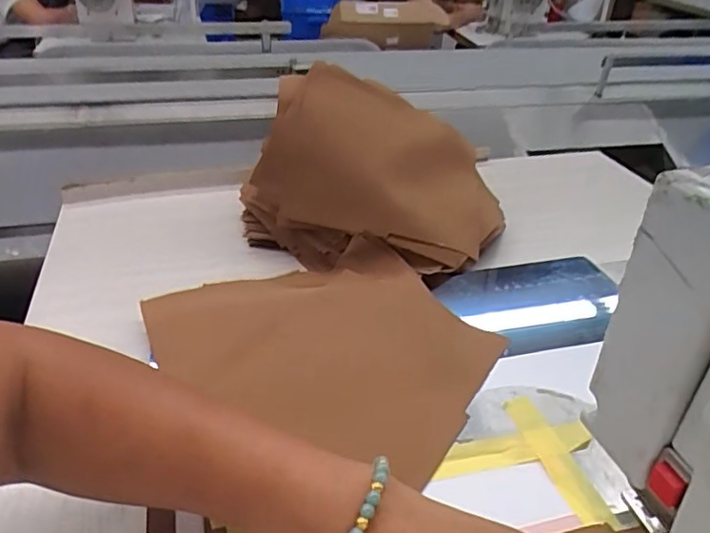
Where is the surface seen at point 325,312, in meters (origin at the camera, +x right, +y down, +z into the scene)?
(-0.027, 0.041, 0.514)

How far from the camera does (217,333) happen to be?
48.3 cm

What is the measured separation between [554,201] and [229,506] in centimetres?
63.2

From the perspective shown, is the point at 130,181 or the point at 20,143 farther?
the point at 20,143

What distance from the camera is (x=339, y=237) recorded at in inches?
23.64

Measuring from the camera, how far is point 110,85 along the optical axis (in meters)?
1.119

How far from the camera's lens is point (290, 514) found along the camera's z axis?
11.86 inches

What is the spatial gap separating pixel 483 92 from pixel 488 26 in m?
1.241

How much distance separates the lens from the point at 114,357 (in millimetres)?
343

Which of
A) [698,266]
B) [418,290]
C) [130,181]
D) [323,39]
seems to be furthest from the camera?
[323,39]

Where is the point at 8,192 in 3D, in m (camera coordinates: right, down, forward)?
(-0.642, -0.137, 1.069)

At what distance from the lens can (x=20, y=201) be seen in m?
1.072

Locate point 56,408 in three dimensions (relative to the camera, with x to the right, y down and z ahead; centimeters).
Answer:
(-15.8, 7.5, 30.5)

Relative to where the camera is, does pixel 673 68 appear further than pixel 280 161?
Yes

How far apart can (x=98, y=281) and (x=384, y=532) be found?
0.448 m

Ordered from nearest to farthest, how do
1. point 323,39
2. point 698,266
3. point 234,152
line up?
point 698,266 → point 234,152 → point 323,39

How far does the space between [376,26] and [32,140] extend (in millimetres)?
1446

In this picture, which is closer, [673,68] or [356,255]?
[356,255]

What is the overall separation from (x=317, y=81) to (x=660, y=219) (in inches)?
19.67

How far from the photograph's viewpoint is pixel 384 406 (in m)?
0.452

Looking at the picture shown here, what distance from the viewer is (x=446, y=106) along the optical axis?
1.256 m

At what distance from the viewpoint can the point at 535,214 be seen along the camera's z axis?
77.9cm

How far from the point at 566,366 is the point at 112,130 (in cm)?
94.1
